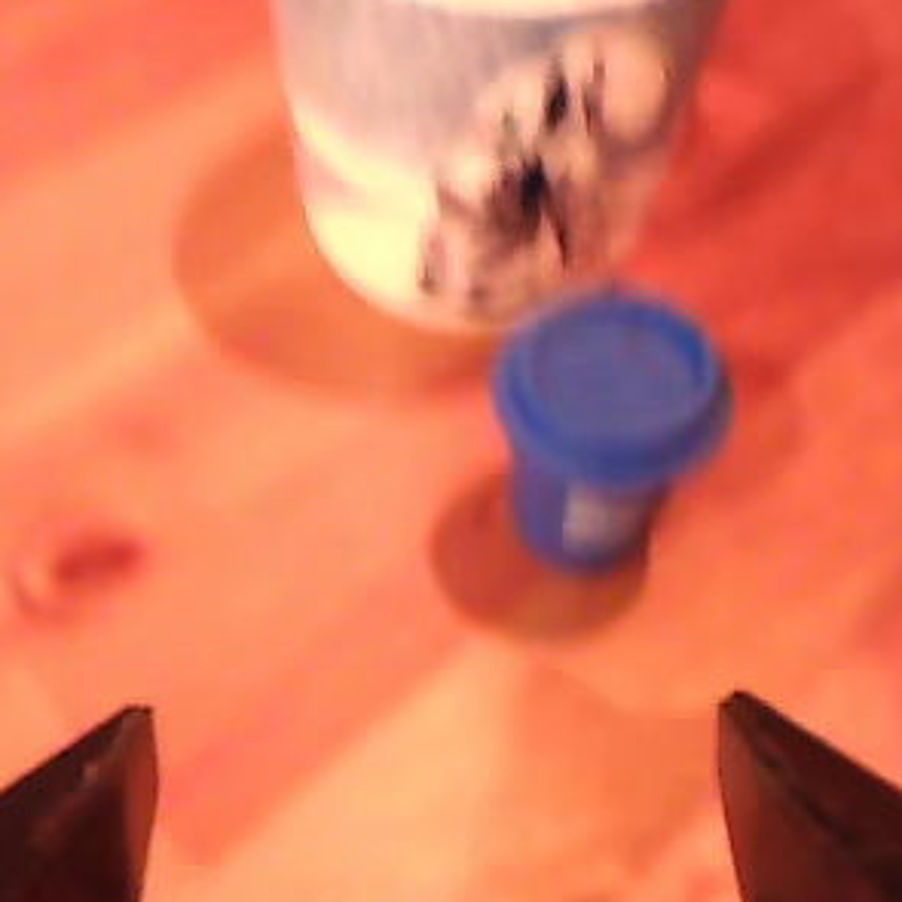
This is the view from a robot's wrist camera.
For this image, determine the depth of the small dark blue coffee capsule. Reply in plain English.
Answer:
That's 20.4 centimeters.
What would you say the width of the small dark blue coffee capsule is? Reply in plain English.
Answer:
Probably around 3.4 centimeters.
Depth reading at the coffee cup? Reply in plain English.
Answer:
20.1 centimeters, roughly.
